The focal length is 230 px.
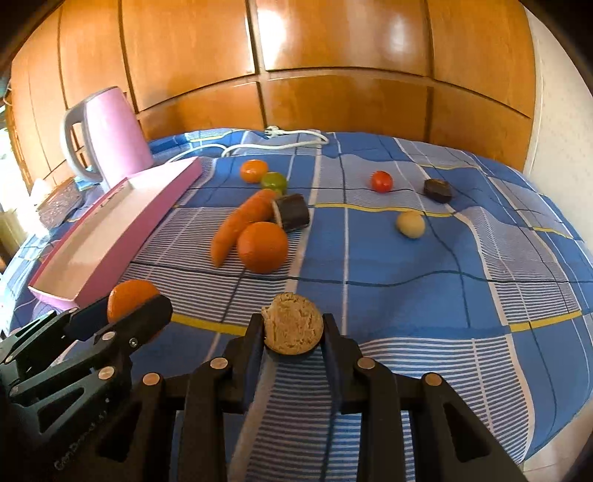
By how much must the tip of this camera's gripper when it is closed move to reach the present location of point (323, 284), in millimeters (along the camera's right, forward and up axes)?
(22, 32, 17)

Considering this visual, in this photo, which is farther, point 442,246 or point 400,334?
point 442,246

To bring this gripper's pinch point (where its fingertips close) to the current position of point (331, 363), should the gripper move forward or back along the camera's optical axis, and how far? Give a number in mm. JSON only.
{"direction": "back", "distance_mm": 48}

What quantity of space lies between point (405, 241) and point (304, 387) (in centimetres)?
15.3

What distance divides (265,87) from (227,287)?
1.577 feet

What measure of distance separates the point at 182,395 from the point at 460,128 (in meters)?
0.67

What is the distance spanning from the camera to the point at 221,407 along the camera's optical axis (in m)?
0.06

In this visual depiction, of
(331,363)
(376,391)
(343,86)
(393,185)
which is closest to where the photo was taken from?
(376,391)

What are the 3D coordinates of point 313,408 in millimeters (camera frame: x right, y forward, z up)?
(11, 96, -75)

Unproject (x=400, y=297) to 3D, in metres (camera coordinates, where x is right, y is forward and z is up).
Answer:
(0.075, 0.143, -0.027)

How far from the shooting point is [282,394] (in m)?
0.10

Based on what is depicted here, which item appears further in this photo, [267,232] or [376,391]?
[267,232]

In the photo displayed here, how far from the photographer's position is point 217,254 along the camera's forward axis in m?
0.18

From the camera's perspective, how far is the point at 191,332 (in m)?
0.14

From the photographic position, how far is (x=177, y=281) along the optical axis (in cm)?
17.5

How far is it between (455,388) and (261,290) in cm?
14.7

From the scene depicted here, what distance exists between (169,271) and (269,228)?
0.331ft

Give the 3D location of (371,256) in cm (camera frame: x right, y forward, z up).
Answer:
(6.6, 17.9, 0.1)

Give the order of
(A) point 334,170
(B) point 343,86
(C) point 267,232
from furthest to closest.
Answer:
(B) point 343,86, (A) point 334,170, (C) point 267,232

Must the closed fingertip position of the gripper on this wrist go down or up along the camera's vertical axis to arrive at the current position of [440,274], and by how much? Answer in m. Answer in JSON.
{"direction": "up", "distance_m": 0.024}

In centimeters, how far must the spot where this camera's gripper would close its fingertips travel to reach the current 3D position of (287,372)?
3.1

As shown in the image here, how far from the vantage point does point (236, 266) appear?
0.604ft

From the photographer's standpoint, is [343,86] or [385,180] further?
[343,86]

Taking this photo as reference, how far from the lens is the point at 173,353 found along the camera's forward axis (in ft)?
0.41

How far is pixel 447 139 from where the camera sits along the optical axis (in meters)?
0.41

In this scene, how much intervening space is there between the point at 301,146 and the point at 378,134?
21.5 centimetres

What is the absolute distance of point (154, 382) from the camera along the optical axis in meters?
0.06
